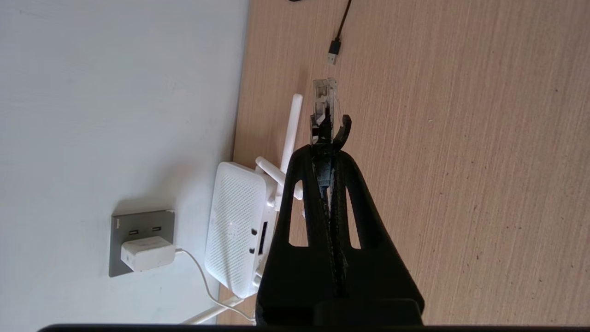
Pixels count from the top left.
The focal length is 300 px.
Prompt: Which way should the white adapter be pushed to move it toward the nearest side edge of the photo, right or left?
Response: Left

Prompt: Hit the white adapter from its right side, as seen in the image: would it move toward the picture's middle?
Response: No

Prompt: Sharing only one half of the picture, left or right, which half would mostly leave out the dark grey wall socket?
Response: Right

